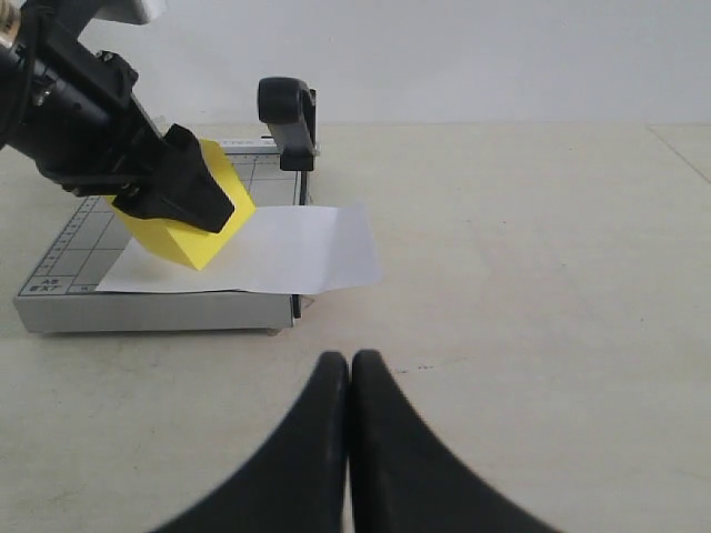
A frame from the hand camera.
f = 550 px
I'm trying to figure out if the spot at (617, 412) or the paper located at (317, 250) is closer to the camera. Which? the spot at (617, 412)
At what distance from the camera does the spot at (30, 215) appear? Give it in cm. About 50.2 centimetres.
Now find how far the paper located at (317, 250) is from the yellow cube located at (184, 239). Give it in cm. ~9.6 centimetres
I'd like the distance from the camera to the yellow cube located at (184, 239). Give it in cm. Roughly 34.7 centimetres.
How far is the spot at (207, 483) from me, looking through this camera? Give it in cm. I'd say 29.4 centimetres.
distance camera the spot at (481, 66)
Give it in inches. Roughly 24.9 inches from the viewpoint.
